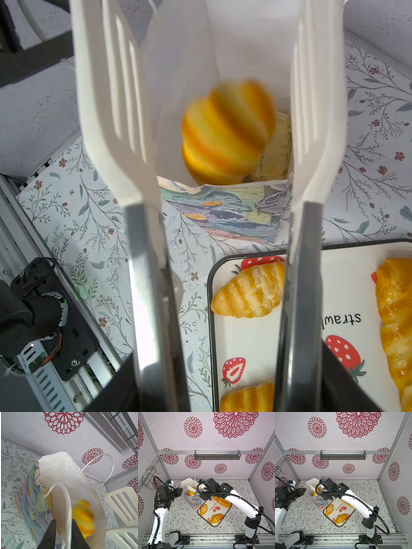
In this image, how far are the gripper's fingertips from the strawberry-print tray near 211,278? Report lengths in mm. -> Around 293 millimetres
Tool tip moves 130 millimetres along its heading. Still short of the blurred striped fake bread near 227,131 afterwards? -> Nope
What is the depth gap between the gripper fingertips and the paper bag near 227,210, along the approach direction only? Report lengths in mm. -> Around 129 millimetres
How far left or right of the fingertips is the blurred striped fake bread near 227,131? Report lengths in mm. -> Left by 2 millimetres
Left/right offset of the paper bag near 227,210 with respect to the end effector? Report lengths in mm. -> Left by 3 millimetres
